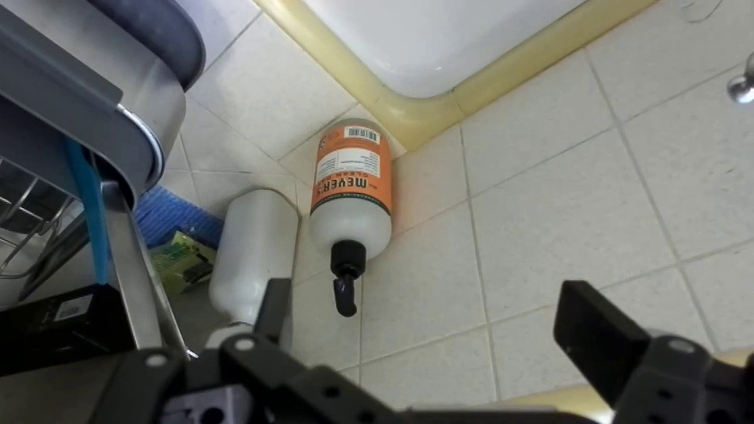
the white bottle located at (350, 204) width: 63mm.
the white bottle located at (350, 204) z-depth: 377mm.
